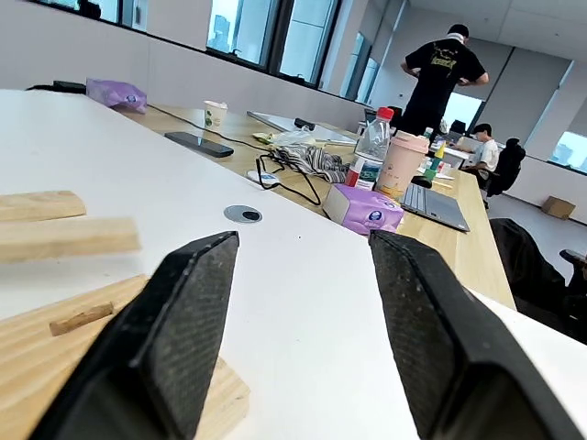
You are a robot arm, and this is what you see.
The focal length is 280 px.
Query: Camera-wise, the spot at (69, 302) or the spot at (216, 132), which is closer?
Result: spot at (69, 302)
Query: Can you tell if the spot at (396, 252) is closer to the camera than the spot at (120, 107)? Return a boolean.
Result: true
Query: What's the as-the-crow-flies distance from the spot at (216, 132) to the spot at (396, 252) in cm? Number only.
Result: 99.3
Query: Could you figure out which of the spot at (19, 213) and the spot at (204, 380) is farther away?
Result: spot at (19, 213)
